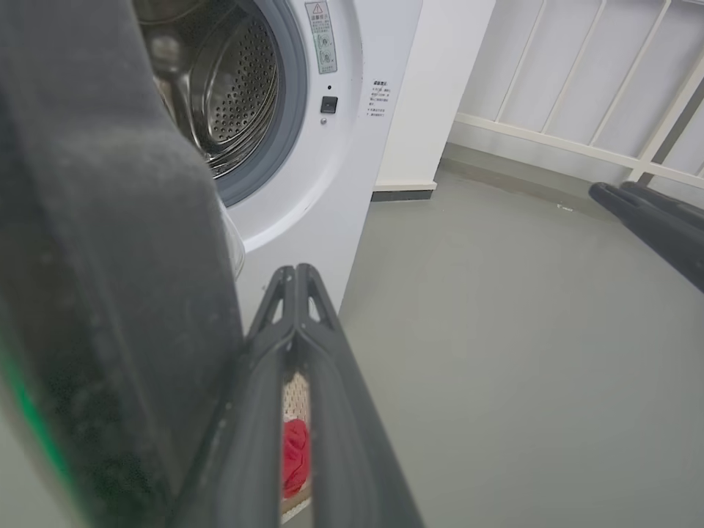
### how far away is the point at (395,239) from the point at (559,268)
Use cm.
approx. 53.1cm

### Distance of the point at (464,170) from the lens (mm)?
approx. 1770mm

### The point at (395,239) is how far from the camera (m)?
approx. 1.173m

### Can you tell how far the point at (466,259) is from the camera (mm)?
approx. 1156mm

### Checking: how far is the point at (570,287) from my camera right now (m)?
approx. 1.154m

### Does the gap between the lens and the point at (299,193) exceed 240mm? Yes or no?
yes

